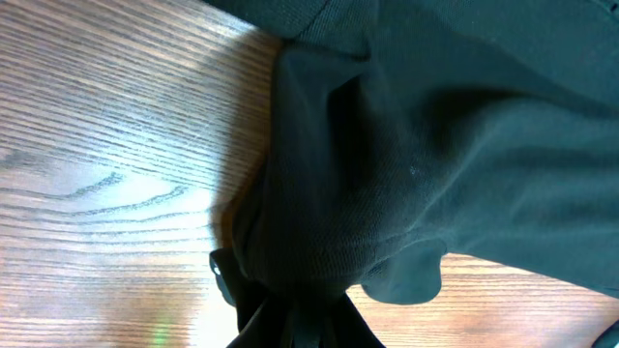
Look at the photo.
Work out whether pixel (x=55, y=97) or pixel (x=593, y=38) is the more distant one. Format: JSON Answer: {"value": "pixel (x=593, y=38)"}
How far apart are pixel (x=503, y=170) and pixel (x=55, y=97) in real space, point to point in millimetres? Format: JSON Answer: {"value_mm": 253}
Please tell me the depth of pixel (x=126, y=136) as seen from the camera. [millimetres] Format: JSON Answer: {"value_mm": 144}
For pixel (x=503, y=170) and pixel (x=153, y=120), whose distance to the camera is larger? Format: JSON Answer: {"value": "pixel (x=503, y=170)"}
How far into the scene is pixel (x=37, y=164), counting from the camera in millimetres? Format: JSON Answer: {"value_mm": 142}
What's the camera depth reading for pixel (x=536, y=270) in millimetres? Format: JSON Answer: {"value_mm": 300}
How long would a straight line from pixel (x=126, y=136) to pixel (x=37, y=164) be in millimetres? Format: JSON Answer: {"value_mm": 42}
